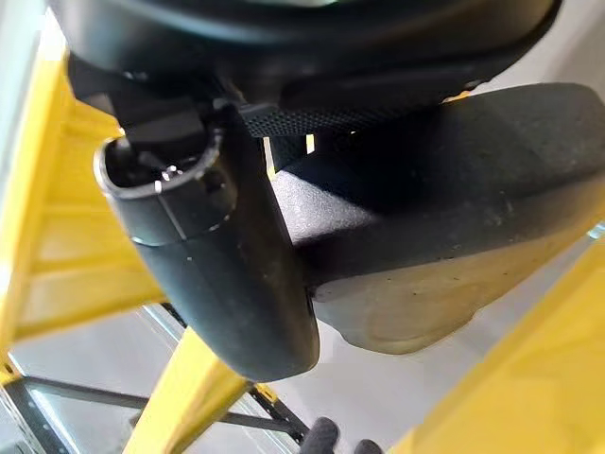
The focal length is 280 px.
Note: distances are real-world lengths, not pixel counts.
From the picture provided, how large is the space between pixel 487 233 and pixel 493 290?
0.127 feet

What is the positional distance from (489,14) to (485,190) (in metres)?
0.045

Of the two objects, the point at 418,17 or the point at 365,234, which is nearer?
the point at 418,17

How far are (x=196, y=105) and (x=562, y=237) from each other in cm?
11.3

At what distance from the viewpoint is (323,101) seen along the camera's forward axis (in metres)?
0.061

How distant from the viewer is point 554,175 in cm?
7.8

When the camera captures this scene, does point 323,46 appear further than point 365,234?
No

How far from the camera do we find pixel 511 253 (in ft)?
0.288

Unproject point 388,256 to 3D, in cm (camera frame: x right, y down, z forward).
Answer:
(2.5, 0.6, 8.2)

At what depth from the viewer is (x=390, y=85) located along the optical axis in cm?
5.7

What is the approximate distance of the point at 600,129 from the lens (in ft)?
0.273

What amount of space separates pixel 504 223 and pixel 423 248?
0.024m

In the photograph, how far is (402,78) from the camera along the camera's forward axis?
56mm

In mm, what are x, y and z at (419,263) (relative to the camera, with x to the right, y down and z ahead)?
(34, 8, 83)

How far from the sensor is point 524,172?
79 millimetres

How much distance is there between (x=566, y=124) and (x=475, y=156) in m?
0.030

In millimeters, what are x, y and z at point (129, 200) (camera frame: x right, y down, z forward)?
(-34, -7, 56)

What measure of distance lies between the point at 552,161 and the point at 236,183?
0.087 meters

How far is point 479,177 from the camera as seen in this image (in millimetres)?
81

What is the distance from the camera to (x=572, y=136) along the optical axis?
82mm

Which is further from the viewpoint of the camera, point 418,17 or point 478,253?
point 478,253
